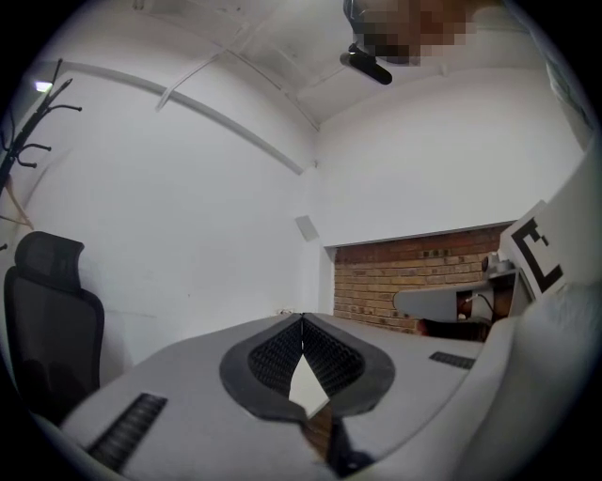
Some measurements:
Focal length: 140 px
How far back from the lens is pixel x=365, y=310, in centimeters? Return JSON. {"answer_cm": 101.0}
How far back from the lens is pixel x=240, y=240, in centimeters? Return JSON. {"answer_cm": 86.8}
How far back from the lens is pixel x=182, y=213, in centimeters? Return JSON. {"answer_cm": 63.1}
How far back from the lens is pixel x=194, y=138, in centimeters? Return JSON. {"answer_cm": 68.0}
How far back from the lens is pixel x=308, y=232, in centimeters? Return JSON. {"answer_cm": 127.6}
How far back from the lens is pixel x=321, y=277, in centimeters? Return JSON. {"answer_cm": 117.1}
